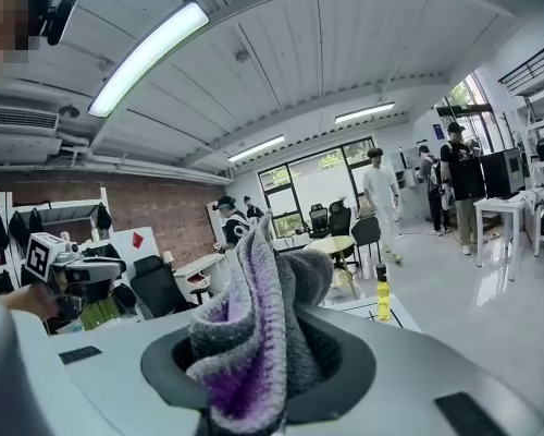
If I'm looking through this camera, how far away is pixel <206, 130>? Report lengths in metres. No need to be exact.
2.61 metres
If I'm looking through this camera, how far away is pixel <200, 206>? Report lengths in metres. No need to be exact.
3.98 metres
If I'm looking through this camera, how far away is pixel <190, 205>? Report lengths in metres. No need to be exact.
3.65 metres
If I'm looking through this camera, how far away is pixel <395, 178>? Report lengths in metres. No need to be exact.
3.80 metres
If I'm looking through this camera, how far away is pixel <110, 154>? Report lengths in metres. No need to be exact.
1.94 metres
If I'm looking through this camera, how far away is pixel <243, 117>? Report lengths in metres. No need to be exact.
2.60 metres
